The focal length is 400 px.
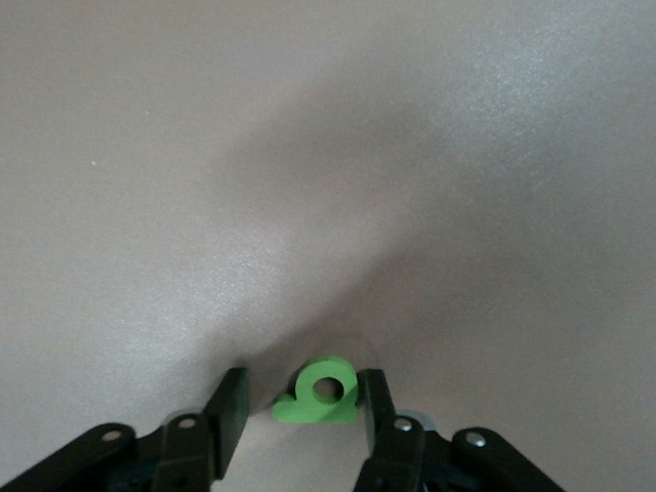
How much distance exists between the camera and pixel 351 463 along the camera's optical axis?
15.8 centimetres

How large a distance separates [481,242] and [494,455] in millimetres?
79

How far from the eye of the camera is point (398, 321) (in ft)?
0.51

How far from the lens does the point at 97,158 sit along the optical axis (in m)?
0.15

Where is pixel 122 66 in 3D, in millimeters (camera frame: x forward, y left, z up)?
(149, 79, 70)

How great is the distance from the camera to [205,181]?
152 millimetres

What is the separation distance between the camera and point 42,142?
0.493ft

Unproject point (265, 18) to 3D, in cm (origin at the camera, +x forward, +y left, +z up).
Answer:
(14.8, 2.5, 8.7)

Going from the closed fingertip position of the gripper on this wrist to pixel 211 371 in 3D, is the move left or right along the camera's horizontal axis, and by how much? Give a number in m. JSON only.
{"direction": "left", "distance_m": 0.037}

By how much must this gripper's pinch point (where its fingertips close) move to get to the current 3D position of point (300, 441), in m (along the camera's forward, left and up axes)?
(-0.007, 0.002, -0.014)

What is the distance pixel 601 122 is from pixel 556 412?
0.377 ft

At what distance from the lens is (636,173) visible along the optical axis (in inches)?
6.00

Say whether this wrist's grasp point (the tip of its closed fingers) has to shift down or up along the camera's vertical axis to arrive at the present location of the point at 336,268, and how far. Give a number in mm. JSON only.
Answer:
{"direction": "up", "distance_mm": 55}

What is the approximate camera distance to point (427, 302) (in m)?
0.15

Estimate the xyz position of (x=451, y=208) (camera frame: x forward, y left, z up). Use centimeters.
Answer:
(15.3, -4.6, 1.6)

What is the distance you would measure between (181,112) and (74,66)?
0.04m

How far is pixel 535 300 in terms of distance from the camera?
15.5 centimetres

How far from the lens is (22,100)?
15.0 cm

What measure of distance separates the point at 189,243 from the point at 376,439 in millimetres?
97

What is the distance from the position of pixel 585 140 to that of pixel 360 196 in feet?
0.29

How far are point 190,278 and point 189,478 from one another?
0.08 metres

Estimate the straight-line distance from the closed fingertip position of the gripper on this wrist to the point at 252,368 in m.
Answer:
0.03
